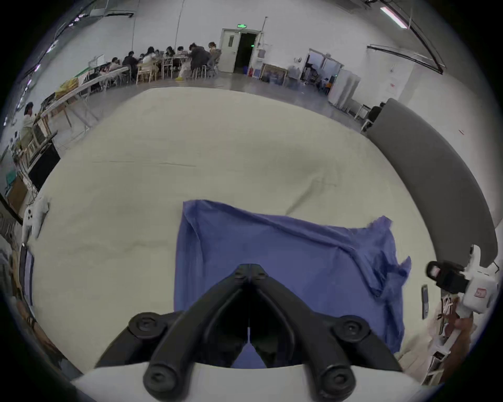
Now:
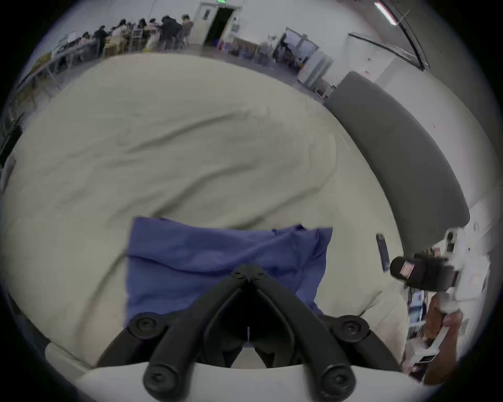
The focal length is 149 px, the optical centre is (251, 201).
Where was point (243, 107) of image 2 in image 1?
[319, 172]
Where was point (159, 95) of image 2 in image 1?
[230, 157]
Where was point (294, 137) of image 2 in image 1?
[365, 204]
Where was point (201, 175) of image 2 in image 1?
[308, 283]
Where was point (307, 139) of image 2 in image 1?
[373, 202]
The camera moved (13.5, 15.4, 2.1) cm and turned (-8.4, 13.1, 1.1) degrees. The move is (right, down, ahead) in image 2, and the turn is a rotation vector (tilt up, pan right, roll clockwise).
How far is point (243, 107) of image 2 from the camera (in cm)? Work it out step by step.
Match in image 1: (319, 172)
Lens distortion: too large to triangulate
Estimated depth ≈ 43.1 cm
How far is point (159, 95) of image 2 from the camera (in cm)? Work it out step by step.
Match in image 1: (230, 157)
Lens distortion: too large to triangulate
Estimated depth ≈ 31.6 cm
